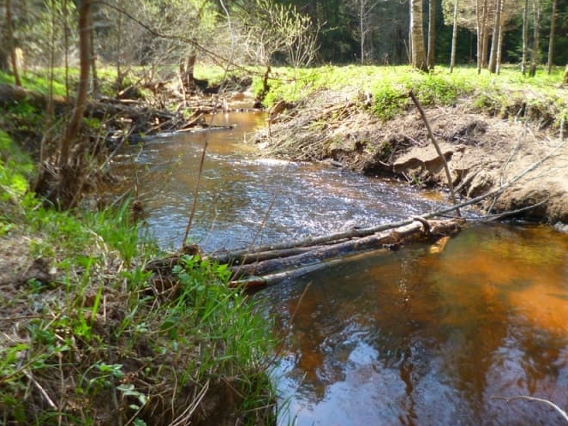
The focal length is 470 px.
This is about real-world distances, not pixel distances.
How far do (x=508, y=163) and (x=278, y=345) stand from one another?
5.86 metres

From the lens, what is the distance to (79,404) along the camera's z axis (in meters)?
2.17

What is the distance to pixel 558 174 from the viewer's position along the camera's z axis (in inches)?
297

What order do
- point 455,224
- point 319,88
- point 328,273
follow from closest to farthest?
point 328,273 < point 455,224 < point 319,88

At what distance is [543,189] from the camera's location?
24.4ft

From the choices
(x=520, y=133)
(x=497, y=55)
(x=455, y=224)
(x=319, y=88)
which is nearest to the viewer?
(x=455, y=224)

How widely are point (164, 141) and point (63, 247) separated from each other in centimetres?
1121

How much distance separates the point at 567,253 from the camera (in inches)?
240

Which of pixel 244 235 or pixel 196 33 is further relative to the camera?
pixel 196 33

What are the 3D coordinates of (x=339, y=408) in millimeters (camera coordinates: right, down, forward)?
(435, 1491, 3554)

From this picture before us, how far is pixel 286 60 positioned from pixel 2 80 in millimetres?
11573

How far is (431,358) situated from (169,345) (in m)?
2.47

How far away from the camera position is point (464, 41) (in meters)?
38.3

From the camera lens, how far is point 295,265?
5.57m

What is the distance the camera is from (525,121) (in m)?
8.87

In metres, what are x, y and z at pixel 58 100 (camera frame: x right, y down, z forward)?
(-4.89, -2.48, 11.01)

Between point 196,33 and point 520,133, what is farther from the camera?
point 196,33

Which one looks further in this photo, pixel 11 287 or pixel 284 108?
pixel 284 108

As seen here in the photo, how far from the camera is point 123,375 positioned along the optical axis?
7.75ft

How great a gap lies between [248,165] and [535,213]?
6231mm

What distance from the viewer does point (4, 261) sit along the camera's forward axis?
3.02m

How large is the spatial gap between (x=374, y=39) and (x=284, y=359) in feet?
119

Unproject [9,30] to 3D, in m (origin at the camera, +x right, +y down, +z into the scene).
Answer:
(-5.24, -3.54, 9.79)
